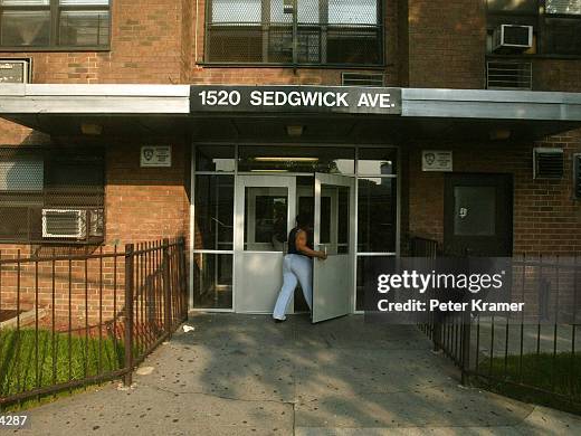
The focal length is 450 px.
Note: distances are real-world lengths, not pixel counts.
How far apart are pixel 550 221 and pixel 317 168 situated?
3772 mm

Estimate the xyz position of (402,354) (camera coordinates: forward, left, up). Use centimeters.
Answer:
(543, -135, -165)

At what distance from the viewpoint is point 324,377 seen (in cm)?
474

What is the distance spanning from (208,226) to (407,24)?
4.49m

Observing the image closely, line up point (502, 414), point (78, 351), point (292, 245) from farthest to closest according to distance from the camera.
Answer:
point (292, 245) > point (78, 351) > point (502, 414)

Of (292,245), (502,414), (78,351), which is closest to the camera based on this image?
(502,414)

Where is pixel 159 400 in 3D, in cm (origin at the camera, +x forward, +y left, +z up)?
(420, 120, -168)

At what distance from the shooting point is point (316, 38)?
7.46 m

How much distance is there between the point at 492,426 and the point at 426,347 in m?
1.99

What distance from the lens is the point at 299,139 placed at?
7331 mm

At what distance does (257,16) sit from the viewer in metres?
7.51

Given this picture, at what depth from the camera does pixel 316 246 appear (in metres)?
6.73

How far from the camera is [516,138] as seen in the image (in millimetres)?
6842

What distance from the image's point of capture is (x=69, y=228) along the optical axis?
6.97 meters

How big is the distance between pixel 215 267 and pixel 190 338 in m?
1.62

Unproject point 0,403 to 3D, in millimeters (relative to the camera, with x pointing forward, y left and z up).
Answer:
(3819, 2396, -1529)

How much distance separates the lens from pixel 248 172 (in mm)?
7381

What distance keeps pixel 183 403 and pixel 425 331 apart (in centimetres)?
353

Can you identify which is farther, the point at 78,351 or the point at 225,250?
the point at 225,250

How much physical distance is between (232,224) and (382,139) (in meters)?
2.79

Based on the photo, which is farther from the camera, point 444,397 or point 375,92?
point 375,92

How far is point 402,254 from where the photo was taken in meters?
7.28

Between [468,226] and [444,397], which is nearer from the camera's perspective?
[444,397]
